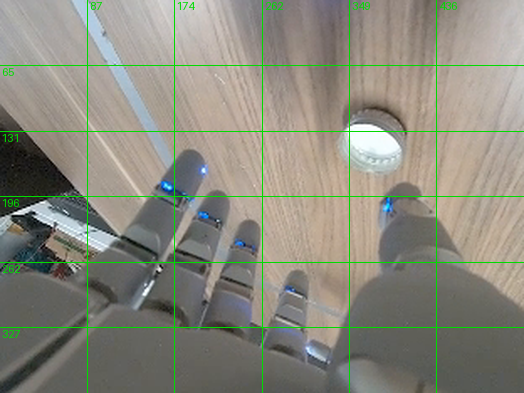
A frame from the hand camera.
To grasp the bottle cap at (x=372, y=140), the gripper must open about 1.5 inches.
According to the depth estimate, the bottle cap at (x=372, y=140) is 8.6 inches from the camera.
